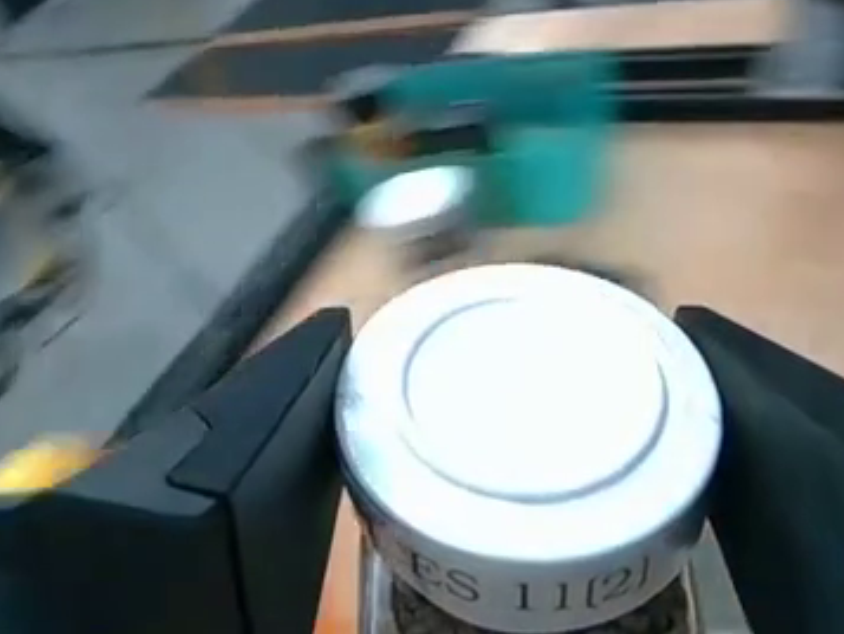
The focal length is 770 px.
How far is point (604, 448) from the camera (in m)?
0.082
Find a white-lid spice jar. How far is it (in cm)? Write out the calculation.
Pixel: (528, 398)
Endpoints: (341, 450), (717, 450)
Size in pixels = 717 - 341 = 376 px
Physical size ≈ 4.1 cm
Distance = focal length · physical size / size in pixels = 770 · 4.1 / 376 = 8.4 cm
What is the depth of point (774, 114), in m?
0.513
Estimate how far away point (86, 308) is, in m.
2.237
